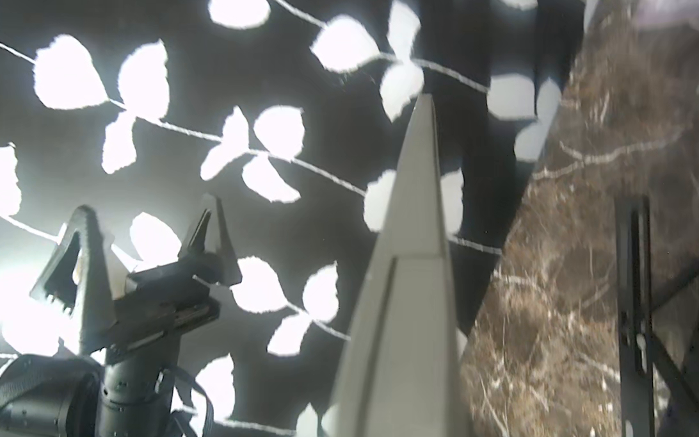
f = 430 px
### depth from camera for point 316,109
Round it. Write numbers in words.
sixty-nine centimetres

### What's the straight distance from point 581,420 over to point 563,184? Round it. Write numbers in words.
twenty-nine centimetres

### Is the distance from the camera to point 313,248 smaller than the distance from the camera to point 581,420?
no

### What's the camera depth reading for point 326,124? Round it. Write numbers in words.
seventy centimetres

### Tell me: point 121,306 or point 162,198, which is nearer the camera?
point 121,306

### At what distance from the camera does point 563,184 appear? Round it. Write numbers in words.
fifty-seven centimetres

